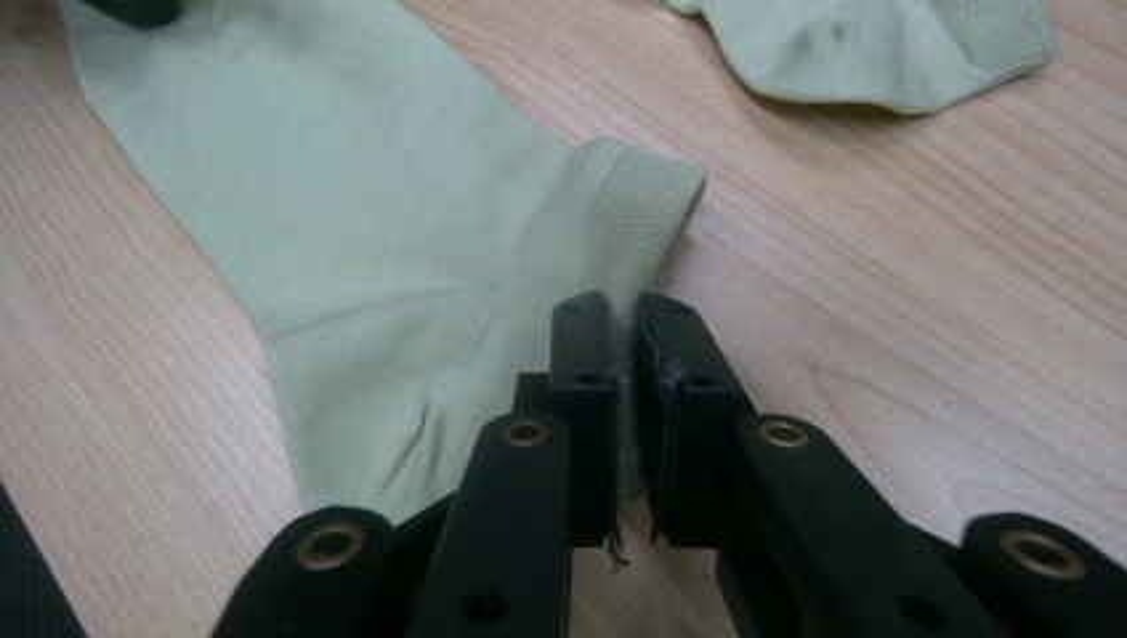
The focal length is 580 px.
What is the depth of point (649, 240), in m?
0.098
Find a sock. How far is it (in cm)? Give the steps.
Pixel: (905, 57)
Edges: (726, 57), (1053, 57)
Size in pixels = 1053 - 726 = 327 px
Real size ~ 7.4 cm
Distance from the camera = focal length * real size / size in pixels = 580 * 7.4 / 327 = 13.1 cm
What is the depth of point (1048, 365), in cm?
11.0
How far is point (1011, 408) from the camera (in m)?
0.108
